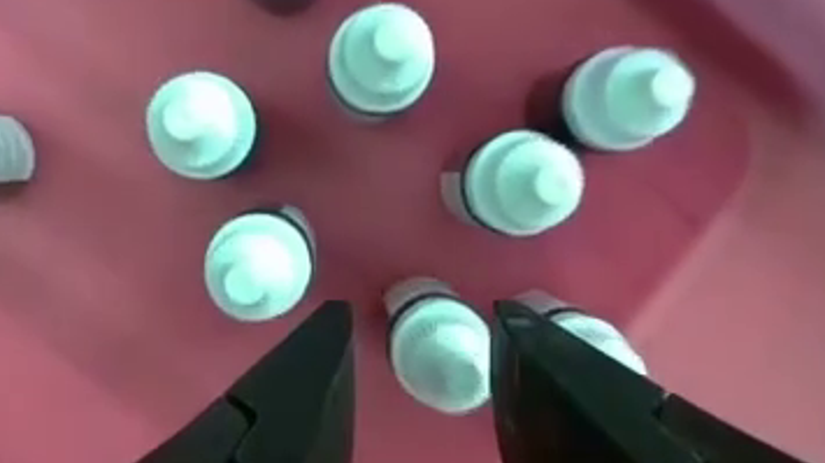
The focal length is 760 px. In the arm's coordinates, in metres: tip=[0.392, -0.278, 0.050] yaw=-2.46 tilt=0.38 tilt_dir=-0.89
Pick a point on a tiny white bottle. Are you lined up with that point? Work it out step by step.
Tiny white bottle: pixel (382, 54)
Spot straight below the gripper: (423, 317)
Error right in the picture ≈ -0.008 m
Error up in the picture ≈ 0.040 m
Picture right, in the arm's axes = (cos(yaw), sin(yaw)) = (cos(-2.46), sin(-2.46)) = (-0.777, -0.630)
Picture up, in the arm's axes = (-sin(yaw), cos(yaw)) = (0.630, -0.777)
Move = error right · picture right + error up · picture up = -0.008 · (-0.777, -0.630) + 0.040 · (0.630, -0.777) = (0.031, -0.026) m
New position = tip + move = (0.392, -0.278) + (0.031, -0.026) = (0.423, -0.304) m
Distance to move = √(0.031² + (-0.026)²) = 0.040 m
Lined up (within 0.02 m)? 0.040 ≥ 0.02, so no
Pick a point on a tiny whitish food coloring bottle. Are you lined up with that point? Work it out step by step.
Tiny whitish food coloring bottle: pixel (259, 257)
Spot straight below the gripper: (423, 317)
Error right in the picture ≈ -0.026 m
Error up in the picture ≈ 0.009 m
Picture right, in the arm's axes = (cos(yaw), sin(yaw)) = (cos(-2.46), sin(-2.46)) = (-0.777, -0.630)
Picture up, in the arm's axes = (-sin(yaw), cos(yaw)) = (0.630, -0.777)
Move = error right · picture right + error up · picture up = -0.026 · (-0.777, -0.630) + 0.009 · (0.630, -0.777) = (0.026, 0.009) m
New position = tip + move = (0.392, -0.278) + (0.026, 0.009) = (0.418, -0.269) m
Distance to move = √(0.026² + 0.009²) = 0.028 m
Lined up (within 0.02 m)? 0.028 ≥ 0.02, so no
